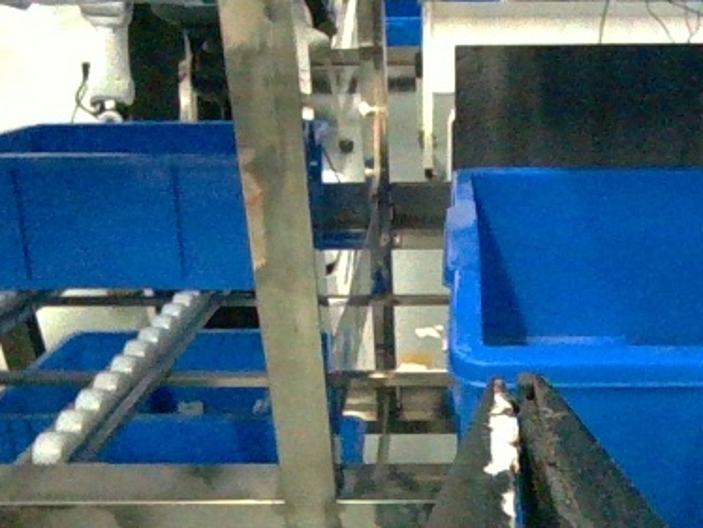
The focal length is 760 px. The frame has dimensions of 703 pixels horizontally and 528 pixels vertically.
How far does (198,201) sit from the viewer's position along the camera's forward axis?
35.46 inches

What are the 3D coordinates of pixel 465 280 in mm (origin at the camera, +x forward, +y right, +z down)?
(446, 67, 9)

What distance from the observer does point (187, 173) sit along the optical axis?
0.89 m

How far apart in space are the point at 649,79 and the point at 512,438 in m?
0.63

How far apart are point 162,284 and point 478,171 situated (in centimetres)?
45.1

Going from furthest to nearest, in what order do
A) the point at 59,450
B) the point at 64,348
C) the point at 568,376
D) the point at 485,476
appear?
the point at 64,348 > the point at 59,450 > the point at 568,376 > the point at 485,476

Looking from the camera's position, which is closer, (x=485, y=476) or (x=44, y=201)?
(x=485, y=476)

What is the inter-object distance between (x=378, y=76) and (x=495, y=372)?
0.82 metres

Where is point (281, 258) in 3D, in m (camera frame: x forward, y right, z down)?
(0.444, -0.039, -0.004)

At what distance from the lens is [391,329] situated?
129.8 cm

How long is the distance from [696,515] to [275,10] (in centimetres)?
33.8

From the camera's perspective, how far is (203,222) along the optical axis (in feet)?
2.99

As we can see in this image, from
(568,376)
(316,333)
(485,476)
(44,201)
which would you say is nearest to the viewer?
(485,476)

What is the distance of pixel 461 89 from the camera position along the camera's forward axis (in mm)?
661

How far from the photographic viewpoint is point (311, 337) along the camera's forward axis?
0.47 metres

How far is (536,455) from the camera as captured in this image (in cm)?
8.4

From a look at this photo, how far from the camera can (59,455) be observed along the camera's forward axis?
2.032 feet

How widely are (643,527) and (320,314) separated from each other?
397 mm

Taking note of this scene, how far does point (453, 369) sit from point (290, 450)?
180 millimetres

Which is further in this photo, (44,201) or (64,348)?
(64,348)

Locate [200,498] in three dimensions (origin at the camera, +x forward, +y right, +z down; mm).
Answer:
(548, -102, 161)

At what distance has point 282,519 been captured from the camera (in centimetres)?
54.5

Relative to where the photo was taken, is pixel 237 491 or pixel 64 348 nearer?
pixel 237 491
